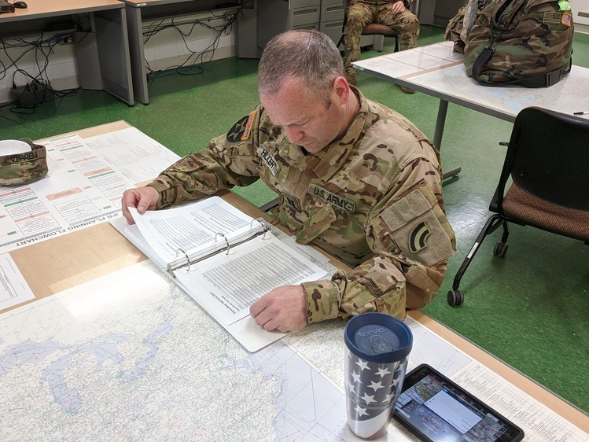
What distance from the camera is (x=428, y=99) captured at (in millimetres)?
4317

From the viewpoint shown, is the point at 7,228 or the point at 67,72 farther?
the point at 67,72

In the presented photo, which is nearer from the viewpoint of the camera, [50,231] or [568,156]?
[50,231]

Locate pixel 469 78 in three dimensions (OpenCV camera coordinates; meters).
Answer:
(0.85, -0.69, 2.57)

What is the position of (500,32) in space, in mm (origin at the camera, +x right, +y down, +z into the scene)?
(925, -847, 2394)

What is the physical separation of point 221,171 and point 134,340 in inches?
25.6

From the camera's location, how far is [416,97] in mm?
4349

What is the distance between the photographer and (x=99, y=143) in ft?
5.92

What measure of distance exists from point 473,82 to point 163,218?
1.77 meters

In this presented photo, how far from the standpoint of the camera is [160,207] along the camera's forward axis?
143cm

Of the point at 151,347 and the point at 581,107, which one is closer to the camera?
the point at 151,347

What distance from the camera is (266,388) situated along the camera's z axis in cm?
92

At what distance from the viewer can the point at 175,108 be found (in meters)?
3.96

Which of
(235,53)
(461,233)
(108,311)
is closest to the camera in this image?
(108,311)

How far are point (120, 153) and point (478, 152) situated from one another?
2569mm

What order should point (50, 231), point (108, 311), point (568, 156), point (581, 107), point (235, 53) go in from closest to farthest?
point (108, 311) < point (50, 231) < point (568, 156) < point (581, 107) < point (235, 53)

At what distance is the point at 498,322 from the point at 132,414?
5.43ft

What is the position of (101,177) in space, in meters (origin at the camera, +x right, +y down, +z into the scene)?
(-0.59, -0.13, 1.59)

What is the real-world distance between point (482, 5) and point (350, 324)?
224 centimetres

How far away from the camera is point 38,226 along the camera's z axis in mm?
1344

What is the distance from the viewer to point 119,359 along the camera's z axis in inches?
38.1

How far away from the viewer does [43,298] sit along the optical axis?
1.10 metres

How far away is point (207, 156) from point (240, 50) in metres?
3.94
